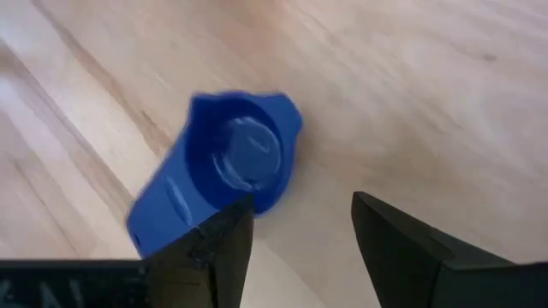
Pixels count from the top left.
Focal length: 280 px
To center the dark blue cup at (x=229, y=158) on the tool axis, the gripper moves 0.032 m to the left and 0.009 m up.
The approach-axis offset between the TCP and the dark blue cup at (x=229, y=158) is 0.027 m.
